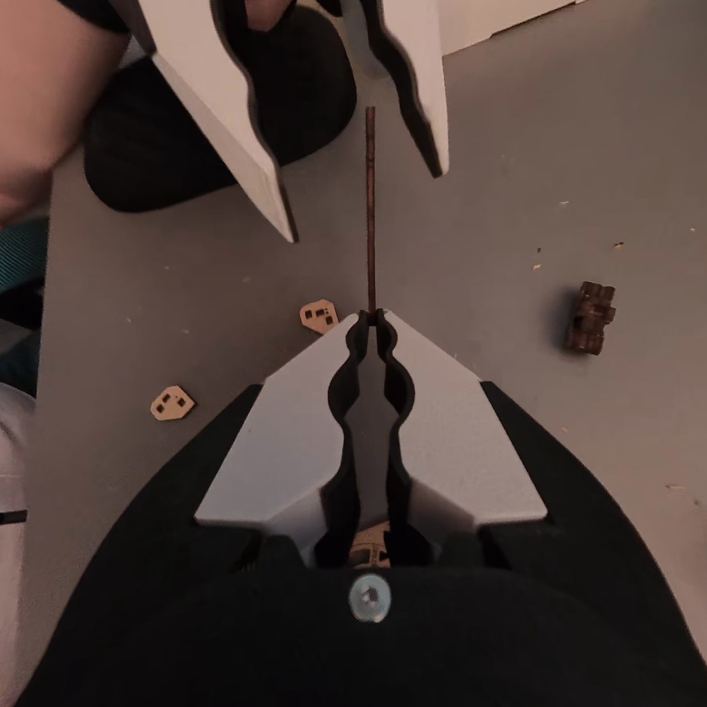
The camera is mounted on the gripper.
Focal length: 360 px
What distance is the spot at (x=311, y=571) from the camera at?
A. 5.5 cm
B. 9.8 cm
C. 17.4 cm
A.
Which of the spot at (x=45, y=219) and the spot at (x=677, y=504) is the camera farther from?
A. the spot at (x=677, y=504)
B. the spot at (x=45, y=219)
B.
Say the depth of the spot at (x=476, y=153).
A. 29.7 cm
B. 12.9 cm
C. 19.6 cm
C.
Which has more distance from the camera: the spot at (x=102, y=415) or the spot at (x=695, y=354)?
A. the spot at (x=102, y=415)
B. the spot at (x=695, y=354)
A.
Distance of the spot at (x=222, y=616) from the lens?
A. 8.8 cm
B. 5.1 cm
B.
